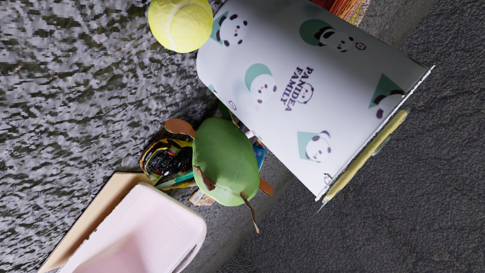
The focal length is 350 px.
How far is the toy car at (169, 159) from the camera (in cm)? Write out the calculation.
Edge pixels: (139, 159), (192, 158)
Real size ~ 9.1 cm
Size in the image = sqrt((192 - 139)**2 + (159 - 158)**2) = 53 px
Depth = focal length * real size / size in the image = 350 * 9.1 / 53 = 60.1 cm
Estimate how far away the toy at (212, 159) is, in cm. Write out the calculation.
Edge pixels: (199, 126), (259, 232)
Real size ~ 20.0 cm
Size in the image = sqrt((259 - 199)**2 + (232 - 126)**2) = 122 px
Depth = focal length * real size / size in the image = 350 * 20.0 / 122 = 57.4 cm
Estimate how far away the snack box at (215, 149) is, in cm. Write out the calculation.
Edge pixels: (217, 117), (217, 175)
Real size ~ 12.3 cm
Size in the image = 175 - 117 = 58 px
Depth = focal length * real size / size in the image = 350 * 12.3 / 58 = 74.2 cm
